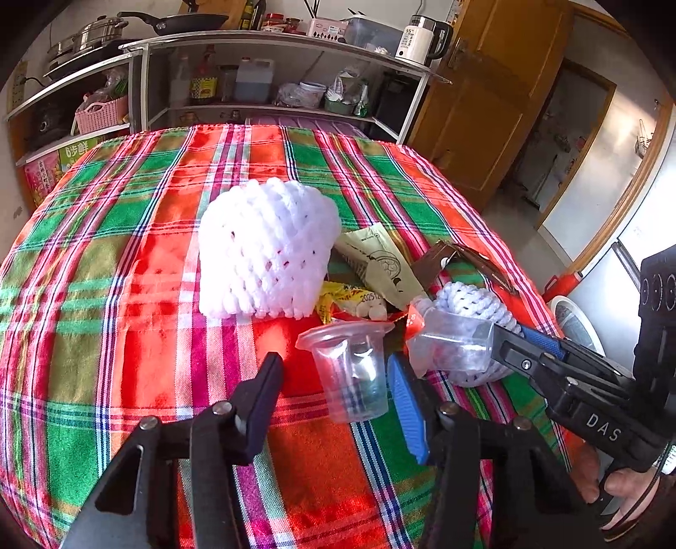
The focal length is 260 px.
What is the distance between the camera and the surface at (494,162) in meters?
1.187

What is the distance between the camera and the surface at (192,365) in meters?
0.110

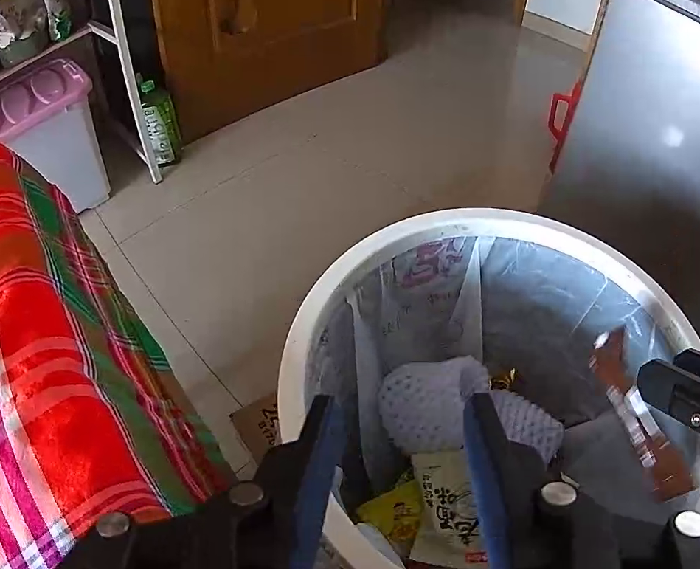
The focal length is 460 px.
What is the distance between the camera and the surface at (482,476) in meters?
0.089

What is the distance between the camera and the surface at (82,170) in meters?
0.901

